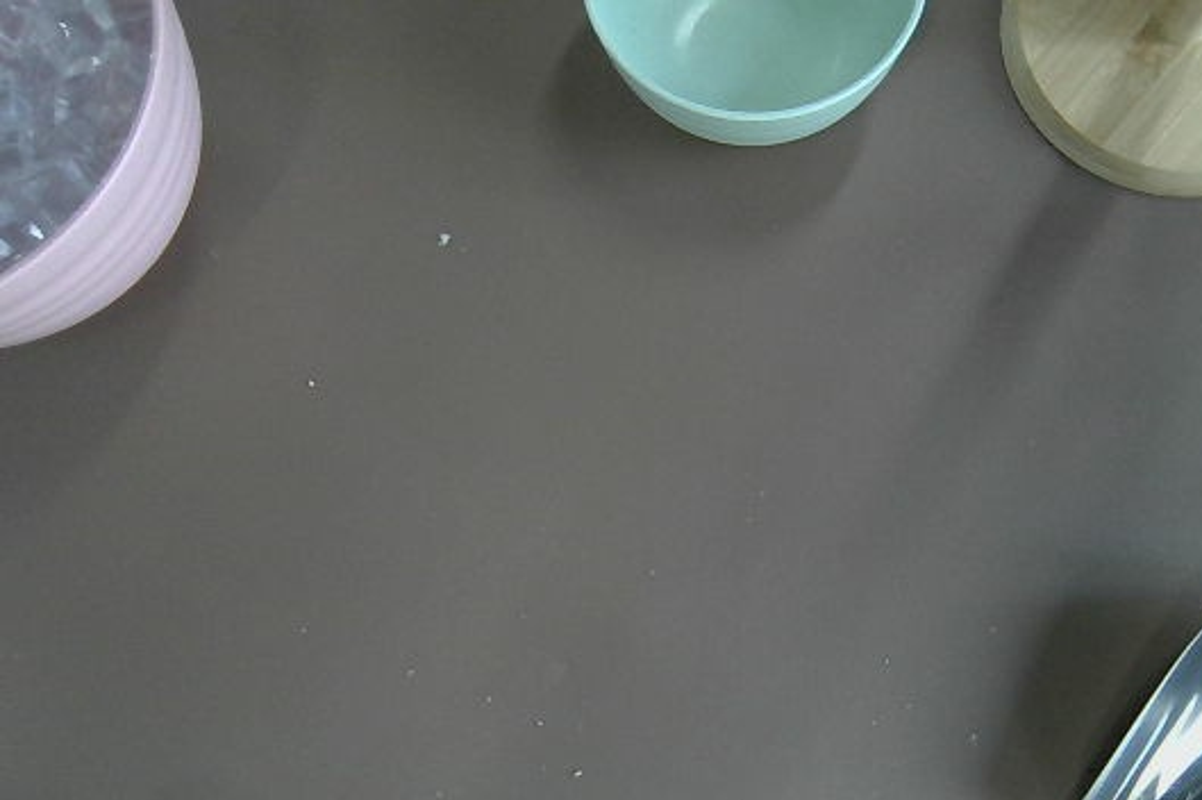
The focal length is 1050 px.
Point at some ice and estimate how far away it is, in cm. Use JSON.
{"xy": [73, 55], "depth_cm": 39.7}
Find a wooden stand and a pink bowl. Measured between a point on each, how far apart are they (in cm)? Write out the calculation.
Wooden stand: pixel (1173, 96), depth ≈ 44.0 cm
Pink bowl: pixel (107, 244), depth ≈ 36.8 cm
Offset in the image plane ≈ 41.3 cm
Depth offset = 44.0 - 36.8 = 7.2 cm
Distance = √(offset in the image plane² + depth offset²) = √(41.3² + 7.2²) = 41.9 cm
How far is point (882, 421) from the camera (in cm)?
42.9
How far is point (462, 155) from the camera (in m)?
0.452
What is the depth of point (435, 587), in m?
0.419
